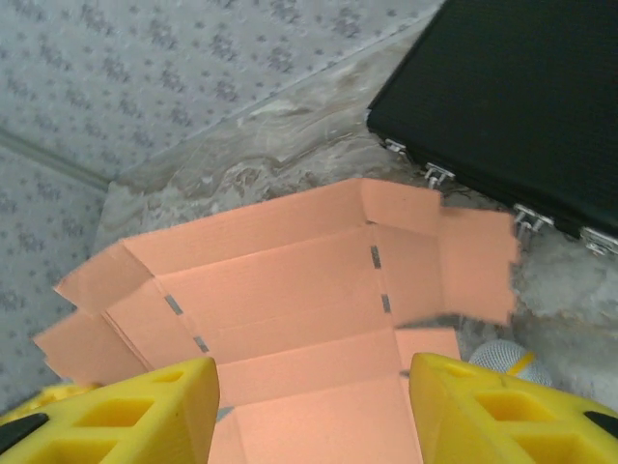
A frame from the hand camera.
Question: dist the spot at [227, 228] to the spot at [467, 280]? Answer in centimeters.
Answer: 16.0 cm.

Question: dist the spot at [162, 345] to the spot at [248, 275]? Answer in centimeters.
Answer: 9.6 cm.

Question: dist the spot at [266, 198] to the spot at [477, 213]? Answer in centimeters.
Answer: 36.3 cm.

